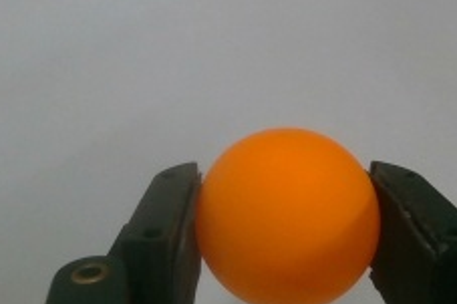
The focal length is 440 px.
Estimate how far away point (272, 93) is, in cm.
25.9
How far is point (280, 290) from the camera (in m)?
0.080
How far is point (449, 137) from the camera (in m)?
0.282
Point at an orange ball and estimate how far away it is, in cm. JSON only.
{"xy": [286, 220], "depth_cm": 7.5}
